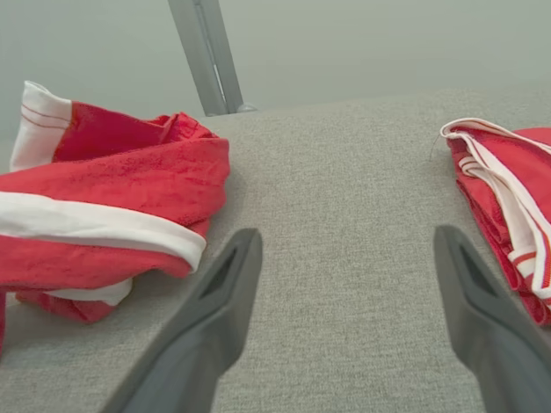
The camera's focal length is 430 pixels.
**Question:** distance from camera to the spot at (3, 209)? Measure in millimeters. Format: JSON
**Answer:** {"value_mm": 210}

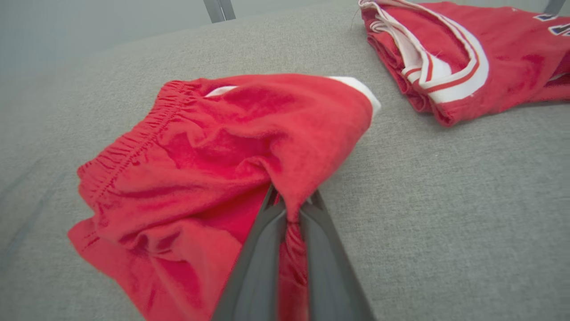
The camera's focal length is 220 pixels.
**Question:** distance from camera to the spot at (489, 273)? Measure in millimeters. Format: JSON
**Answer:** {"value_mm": 108}

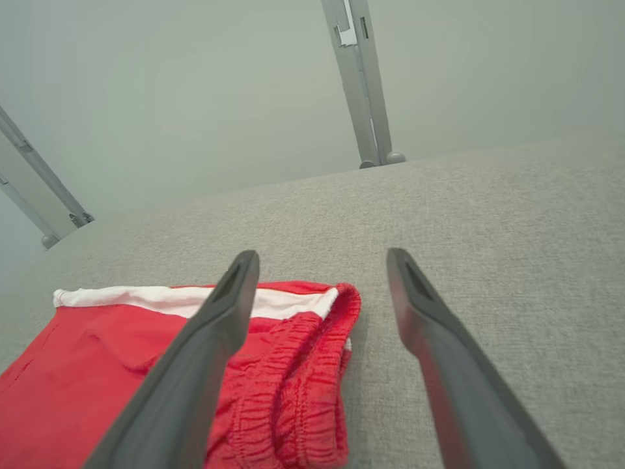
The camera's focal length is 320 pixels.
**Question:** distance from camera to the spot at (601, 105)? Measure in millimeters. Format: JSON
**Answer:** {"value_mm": 520}

